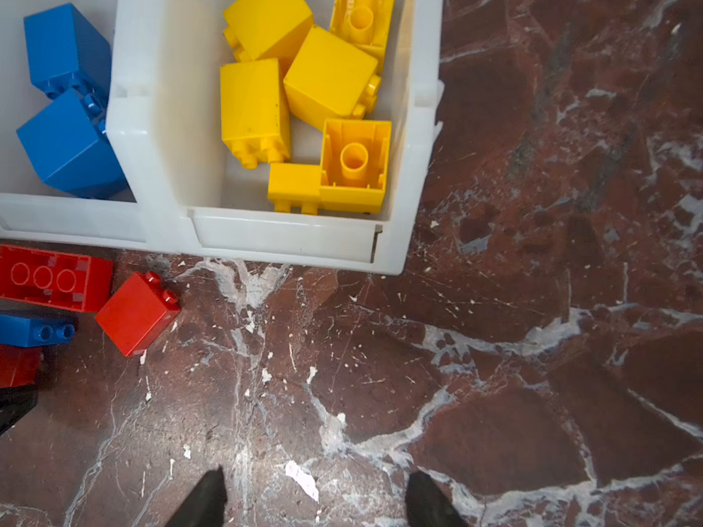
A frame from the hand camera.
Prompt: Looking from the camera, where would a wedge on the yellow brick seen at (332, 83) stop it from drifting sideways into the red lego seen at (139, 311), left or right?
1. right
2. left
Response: 2. left

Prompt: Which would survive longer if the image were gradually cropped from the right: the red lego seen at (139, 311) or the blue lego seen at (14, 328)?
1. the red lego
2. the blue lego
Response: 2. the blue lego

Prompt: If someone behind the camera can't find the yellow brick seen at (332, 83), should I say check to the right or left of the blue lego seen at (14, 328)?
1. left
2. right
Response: 2. right

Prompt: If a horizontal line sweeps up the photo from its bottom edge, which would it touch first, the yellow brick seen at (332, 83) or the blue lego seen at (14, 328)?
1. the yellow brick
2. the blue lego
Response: 2. the blue lego

